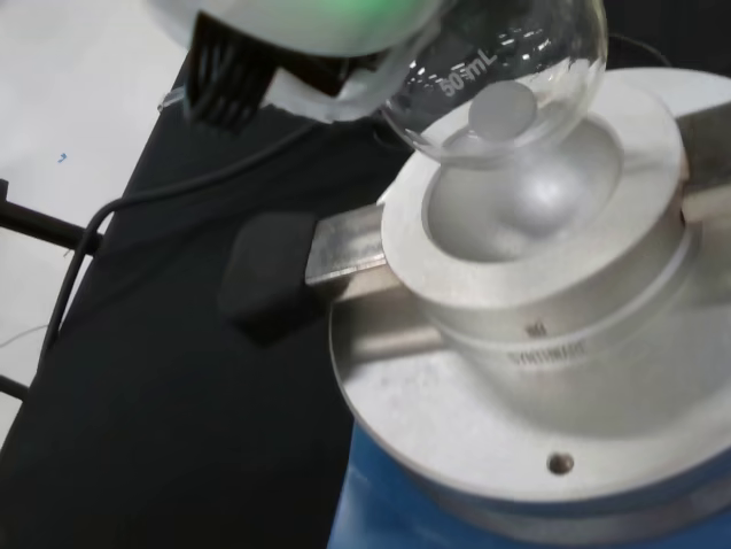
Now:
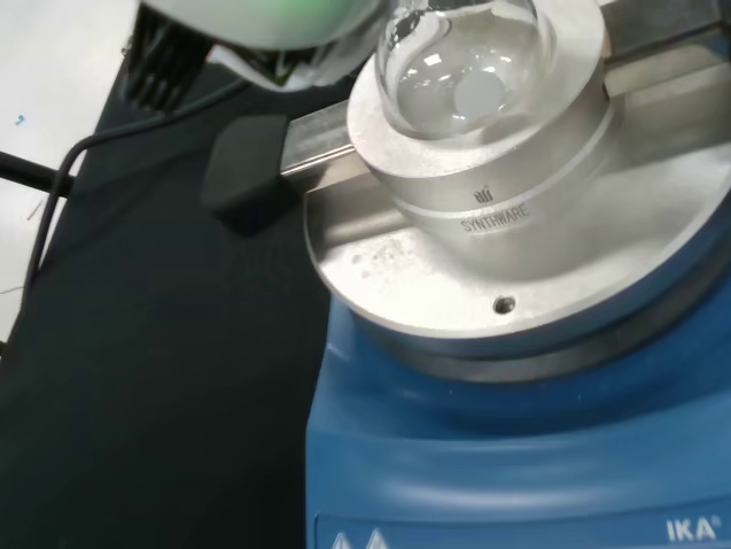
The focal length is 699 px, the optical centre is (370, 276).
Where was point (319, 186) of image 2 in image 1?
[348, 295]
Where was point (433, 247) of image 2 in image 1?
[474, 377]
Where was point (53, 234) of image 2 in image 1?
[76, 294]
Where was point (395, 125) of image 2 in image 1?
[435, 241]
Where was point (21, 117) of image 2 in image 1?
[63, 155]
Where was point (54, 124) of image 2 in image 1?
[95, 165]
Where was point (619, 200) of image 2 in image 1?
[698, 343]
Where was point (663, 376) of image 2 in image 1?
out of view
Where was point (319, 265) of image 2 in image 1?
[344, 385]
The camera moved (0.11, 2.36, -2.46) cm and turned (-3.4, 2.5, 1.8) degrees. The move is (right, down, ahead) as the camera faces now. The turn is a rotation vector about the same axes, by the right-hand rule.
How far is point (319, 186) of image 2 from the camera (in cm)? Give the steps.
Match in image 1: (348, 295)
Lens distortion: small
Without the rotation = (348, 295) rotated by (3.4, -2.5, -1.8) degrees = (317, 255)
Disparity in y = 255 - 186 = 69 px
Pixels from centre = 255 - 276 = -21 px
Depth = (focal length · move down - pixels from centre · move ahead) / disparity = (699 · 2.36 - (-21) · (-2.46)) / 69 = (1649.64 - 51.66) / 69 = 1597.98 / 69 = 23.2 cm
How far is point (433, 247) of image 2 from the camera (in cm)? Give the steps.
Match in image 1: (474, 377)
Lens distortion: small
Without the rotation = (474, 377) rotated by (3.4, -2.5, -1.8) degrees = (445, 332)
Disparity in y = 332 - 247 = 85 px
Pixels from centre = 332 - 276 = 56 px
Depth = (focal length · move down - pixels from centre · move ahead) / disparity = (699 · 2.36 - 56 · (-2.46)) / 85 = (1649.64 - (-137.76)) / 85 = 1787.4 / 85 = 21.0 cm
